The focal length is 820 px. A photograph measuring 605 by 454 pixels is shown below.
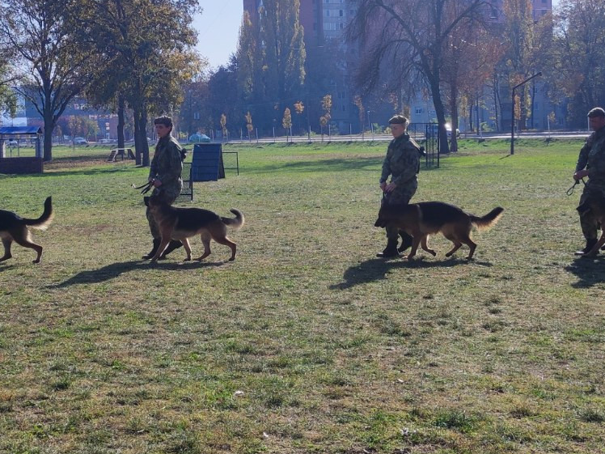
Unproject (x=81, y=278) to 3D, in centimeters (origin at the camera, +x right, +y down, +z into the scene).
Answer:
(-281, 66, 1039)

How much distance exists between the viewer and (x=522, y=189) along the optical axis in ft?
72.1

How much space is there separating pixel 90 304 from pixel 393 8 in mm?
40381

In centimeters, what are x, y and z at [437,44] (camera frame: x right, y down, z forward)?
(718, -975, 4322)

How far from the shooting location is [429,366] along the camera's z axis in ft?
20.9

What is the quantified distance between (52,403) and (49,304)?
136 inches

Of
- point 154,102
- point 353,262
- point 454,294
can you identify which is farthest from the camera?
point 154,102

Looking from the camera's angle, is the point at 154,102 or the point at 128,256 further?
the point at 154,102

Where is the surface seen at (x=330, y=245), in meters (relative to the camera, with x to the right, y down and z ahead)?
(0.44, 0.29, 13.02)

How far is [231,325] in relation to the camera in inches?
306

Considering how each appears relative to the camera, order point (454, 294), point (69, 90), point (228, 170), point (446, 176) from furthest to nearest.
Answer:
point (69, 90)
point (228, 170)
point (446, 176)
point (454, 294)

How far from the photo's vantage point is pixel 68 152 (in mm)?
77795

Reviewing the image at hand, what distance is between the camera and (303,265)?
11175 mm

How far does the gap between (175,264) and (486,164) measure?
1028 inches

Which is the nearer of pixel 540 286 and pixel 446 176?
pixel 540 286

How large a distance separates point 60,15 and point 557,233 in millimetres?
35171

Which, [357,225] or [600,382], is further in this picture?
[357,225]

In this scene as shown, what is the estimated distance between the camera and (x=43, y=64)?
5141cm

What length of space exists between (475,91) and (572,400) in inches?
2483

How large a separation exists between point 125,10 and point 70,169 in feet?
29.4

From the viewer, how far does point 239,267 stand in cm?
1117

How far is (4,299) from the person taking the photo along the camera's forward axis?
9.21 m

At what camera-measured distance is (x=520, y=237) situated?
1333 centimetres
